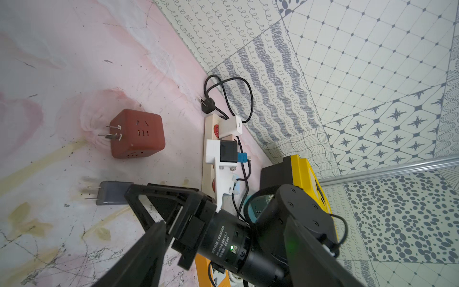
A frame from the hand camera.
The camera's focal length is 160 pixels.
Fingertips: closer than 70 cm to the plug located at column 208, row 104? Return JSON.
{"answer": true}

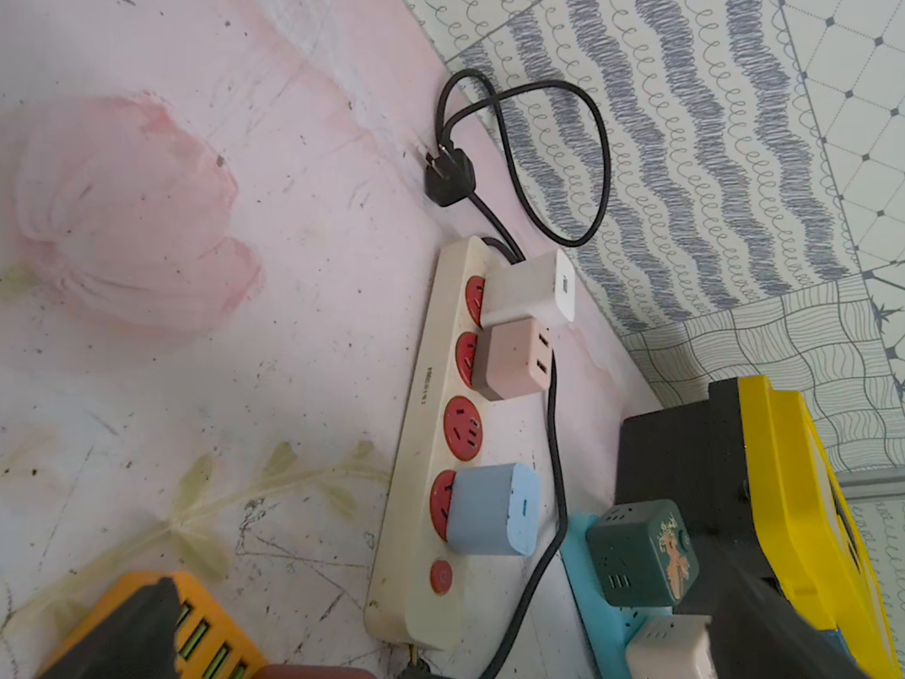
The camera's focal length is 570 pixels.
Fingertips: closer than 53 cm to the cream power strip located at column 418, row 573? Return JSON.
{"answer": true}

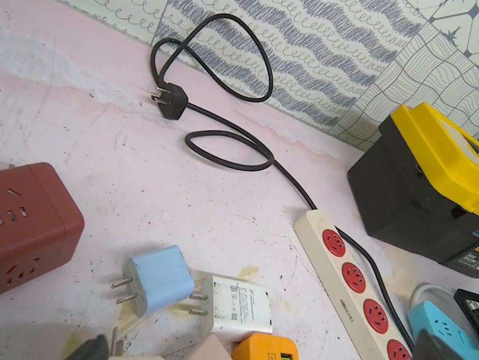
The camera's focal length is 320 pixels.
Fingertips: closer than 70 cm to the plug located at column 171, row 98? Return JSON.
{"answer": true}

